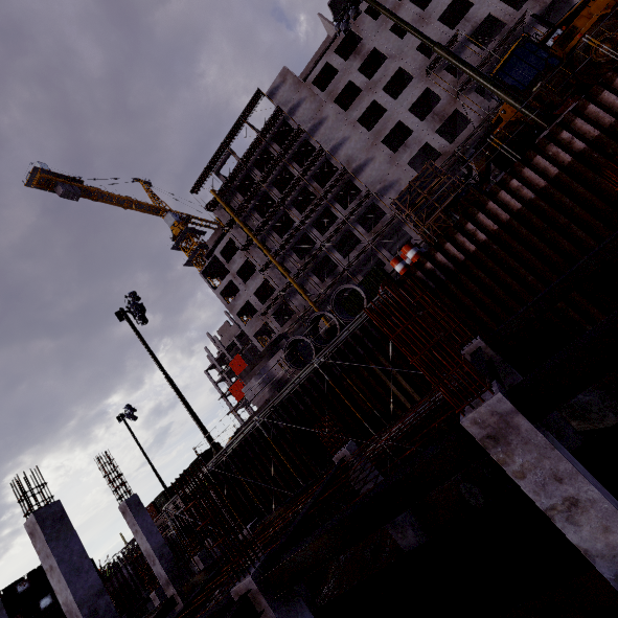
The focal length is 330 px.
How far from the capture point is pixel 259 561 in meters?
5.98

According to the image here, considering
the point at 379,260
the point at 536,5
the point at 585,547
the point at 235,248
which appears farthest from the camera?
the point at 235,248

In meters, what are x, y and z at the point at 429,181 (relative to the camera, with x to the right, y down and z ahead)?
(4.99, -5.31, 13.80)

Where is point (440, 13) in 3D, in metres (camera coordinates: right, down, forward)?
(13.49, -30.35, 33.77)

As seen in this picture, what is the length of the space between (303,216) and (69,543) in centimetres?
3561

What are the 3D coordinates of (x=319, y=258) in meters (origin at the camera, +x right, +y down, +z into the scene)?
(1.27, -6.15, 40.66)

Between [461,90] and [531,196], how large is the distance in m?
28.7

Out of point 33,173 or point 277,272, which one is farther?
point 33,173

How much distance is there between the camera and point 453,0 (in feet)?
110

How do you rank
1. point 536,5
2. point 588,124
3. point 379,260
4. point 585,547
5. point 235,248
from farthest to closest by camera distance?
point 235,248 > point 379,260 > point 536,5 > point 588,124 > point 585,547

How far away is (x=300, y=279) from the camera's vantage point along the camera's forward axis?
137ft

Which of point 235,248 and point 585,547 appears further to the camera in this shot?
point 235,248

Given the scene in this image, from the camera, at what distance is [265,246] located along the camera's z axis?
43532mm

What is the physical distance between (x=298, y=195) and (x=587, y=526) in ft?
137

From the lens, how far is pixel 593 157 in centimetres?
1085

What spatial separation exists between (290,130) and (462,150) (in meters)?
22.5

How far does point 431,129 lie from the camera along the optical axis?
34694 mm

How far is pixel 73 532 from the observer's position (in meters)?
8.55

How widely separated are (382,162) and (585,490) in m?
38.4

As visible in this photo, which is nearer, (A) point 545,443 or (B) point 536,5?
(A) point 545,443

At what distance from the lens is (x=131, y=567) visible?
37.1m

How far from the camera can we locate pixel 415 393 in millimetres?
13541

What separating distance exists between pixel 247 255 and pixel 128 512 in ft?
113
